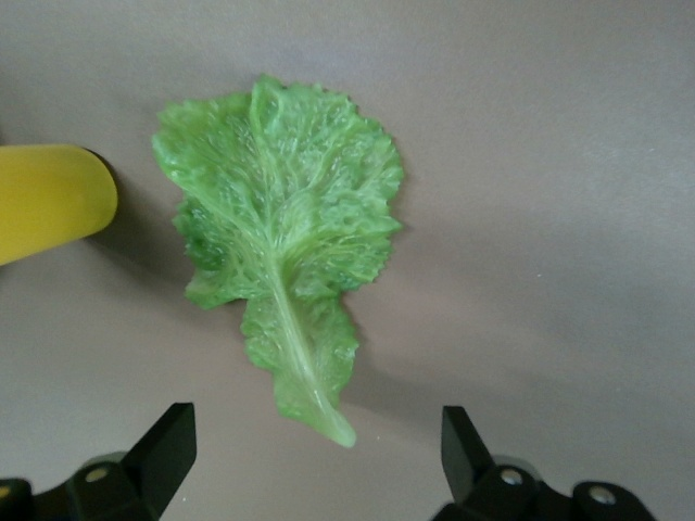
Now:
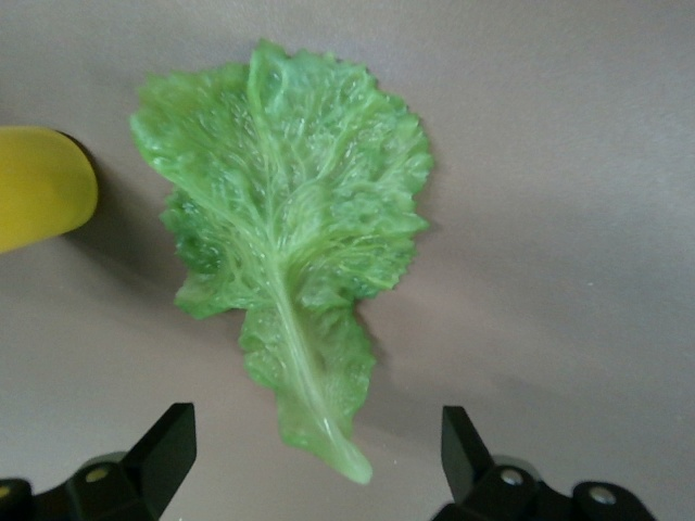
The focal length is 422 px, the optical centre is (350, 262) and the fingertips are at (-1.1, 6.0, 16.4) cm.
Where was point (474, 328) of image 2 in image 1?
[443, 315]
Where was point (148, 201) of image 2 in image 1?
[161, 208]
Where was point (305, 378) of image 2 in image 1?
[298, 356]
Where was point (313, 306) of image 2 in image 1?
[305, 296]
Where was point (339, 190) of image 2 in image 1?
[326, 197]
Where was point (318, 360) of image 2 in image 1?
[309, 342]
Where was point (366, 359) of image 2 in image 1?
[351, 343]
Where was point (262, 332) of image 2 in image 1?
[261, 319]
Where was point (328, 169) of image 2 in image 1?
[317, 180]
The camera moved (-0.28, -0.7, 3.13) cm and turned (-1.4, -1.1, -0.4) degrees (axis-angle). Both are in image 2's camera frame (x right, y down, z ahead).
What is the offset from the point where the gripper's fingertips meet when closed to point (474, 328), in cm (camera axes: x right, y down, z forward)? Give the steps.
Same point in image 1: (443, 315)
Lens distortion: small
Corrected for the turn = (443, 315) rotated by (1.4, 1.1, 0.4) degrees = (451, 305)
Disparity in x = 451 - 474 = -23 px
Pixels from centre = 451 - 350 = 101 px
Depth = (focal length * move right - pixels from centre * move ahead) / disparity = (422 * (-0.28) - 101 * 3.13) / (-23) = (-118.16 - 316.13) / (-23) = -434.29 / (-23) = 18.9 cm
Right of the camera = (x - centre x) * depth / focal length = (474 - 350) * 18.9 / 422 = 5.6 cm
Down from the camera = (y - centre y) * depth / focal length = (328 - 262) * 18.9 / 422 = 3.0 cm
From the fingertips = (right, down, depth) - fingertips = (5.6, 3.0, 18.9) - (-1.1, 6.0, 16.4) = (6.7, -3.0, 2.5) cm
Is that point where the fingertips would close? no
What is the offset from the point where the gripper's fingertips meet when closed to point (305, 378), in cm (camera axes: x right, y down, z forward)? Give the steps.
Same point in image 1: (298, 356)
Lens distortion: small
Corrected for the turn = (298, 356) rotated by (1.4, 1.1, 0.4) degrees = (306, 345)
Disparity in y = 345 - 378 = -33 px
Pixels from centre = 345 - 262 = 83 px
Depth = (focal length * move down - pixels from centre * move ahead) / disparity = (422 * (-0.7) - 83 * 3.13) / (-33) = (-295.4 - 259.79) / (-33) = -555.19 / (-33) = 16.8 cm
Right of the camera = (x - centre x) * depth / focal length = (305 - 350) * 16.8 / 422 = -1.8 cm
Down from the camera = (y - centre y) * depth / focal length = (378 - 262) * 16.8 / 422 = 4.6 cm
From the fingertips = (right, down, depth) - fingertips = (-1.8, 4.6, 16.8) - (-1.1, 6.0, 16.4) = (-0.7, -1.4, 0.4) cm
Is that point where the fingertips would close? maybe
